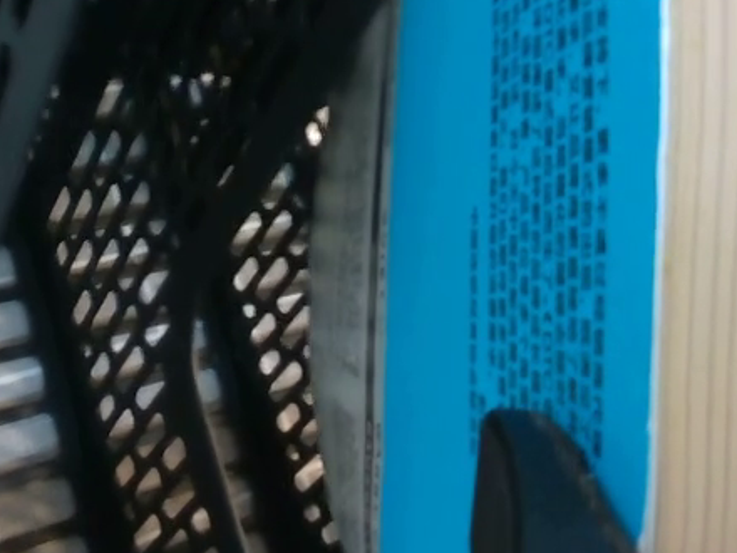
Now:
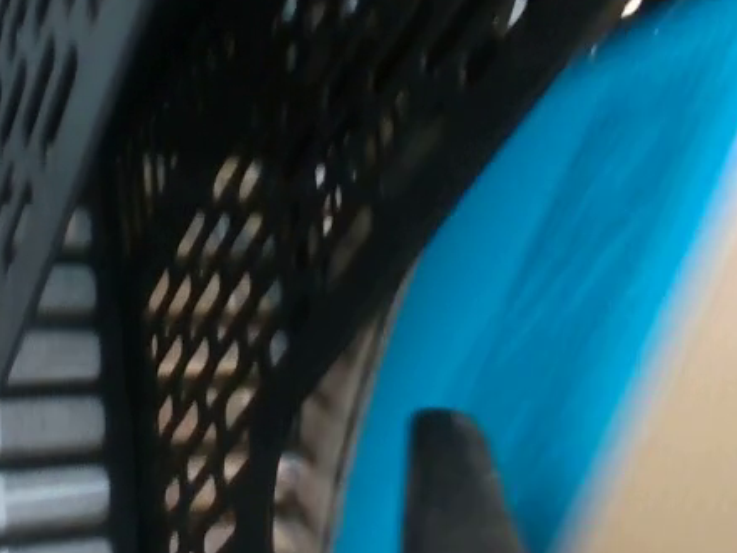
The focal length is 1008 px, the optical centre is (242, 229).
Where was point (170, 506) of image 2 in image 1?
[98, 379]
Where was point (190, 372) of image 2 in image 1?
[103, 265]
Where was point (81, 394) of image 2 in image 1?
[4, 297]
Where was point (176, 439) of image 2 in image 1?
[97, 323]
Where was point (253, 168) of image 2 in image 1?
[126, 97]
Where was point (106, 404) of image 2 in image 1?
[27, 305]
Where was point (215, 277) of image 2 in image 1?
[114, 186]
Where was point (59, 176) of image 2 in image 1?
[3, 142]
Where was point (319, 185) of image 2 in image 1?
[184, 108]
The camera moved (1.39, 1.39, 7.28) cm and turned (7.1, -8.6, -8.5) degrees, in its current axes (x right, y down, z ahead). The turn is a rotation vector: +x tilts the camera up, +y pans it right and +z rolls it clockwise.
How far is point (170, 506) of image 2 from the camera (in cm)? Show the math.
Match in image 1: (98, 379)
Lens distortion: small
Corrected for the turn = (98, 379) rotated by (-7.1, 8.6, 8.5) degrees = (218, 495)
Parallax in x = 218 - 170 = 48 px
Pixels from centre = 218 - 242 = -24 px
Depth = (focal length * move right - pixels from centre * move ahead) / parallax = (1008 * 1.39 - (-24) * 7.28) / 48 = (1401.12 - (-174.72)) / 48 = 1575.84 / 48 = 32.8 cm
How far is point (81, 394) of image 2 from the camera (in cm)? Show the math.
Match in image 1: (4, 297)
Lens distortion: small
Corrected for the turn = (4, 297) rotated by (-7.1, 8.6, 8.5) degrees = (140, 396)
Parallax in x = 140 - 81 = 59 px
Pixels from centre = 140 - 242 = -102 px
Depth = (focal length * move right - pixels from centre * move ahead) / parallax = (1008 * 1.39 - (-102) * 7.28) / 59 = (1401.12 - (-742.56)) / 59 = 2143.68 / 59 = 36.3 cm
